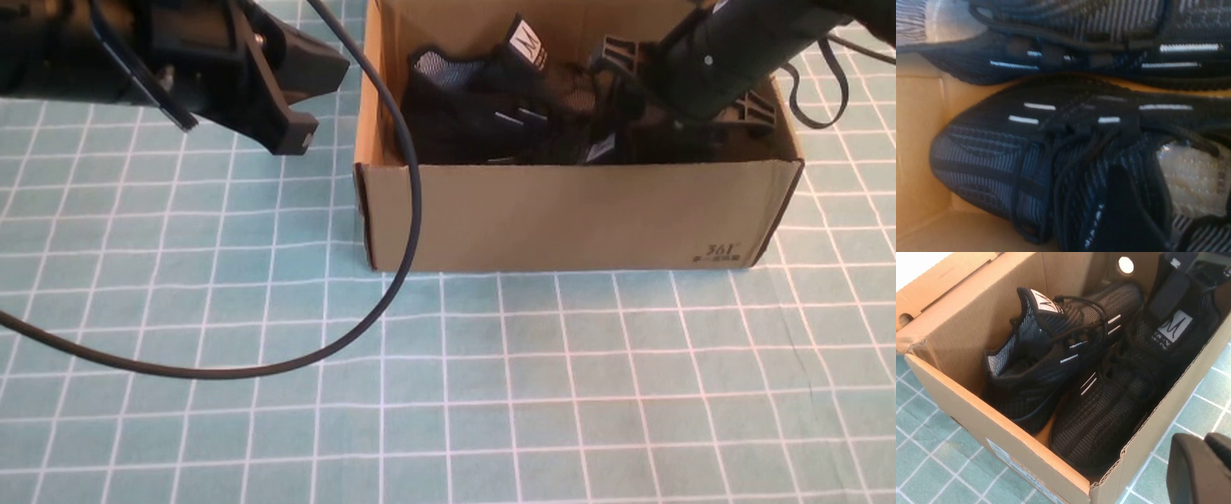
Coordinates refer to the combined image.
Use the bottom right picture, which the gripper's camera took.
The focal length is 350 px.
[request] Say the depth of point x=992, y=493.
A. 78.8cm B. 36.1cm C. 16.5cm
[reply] B. 36.1cm
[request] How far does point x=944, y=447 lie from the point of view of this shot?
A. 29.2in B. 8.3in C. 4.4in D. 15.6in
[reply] D. 15.6in
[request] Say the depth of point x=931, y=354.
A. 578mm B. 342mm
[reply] B. 342mm
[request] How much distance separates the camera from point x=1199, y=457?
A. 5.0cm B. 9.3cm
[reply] B. 9.3cm
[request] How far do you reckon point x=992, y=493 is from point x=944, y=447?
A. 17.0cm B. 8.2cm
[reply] B. 8.2cm
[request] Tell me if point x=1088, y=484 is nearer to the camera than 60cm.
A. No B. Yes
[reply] B. Yes
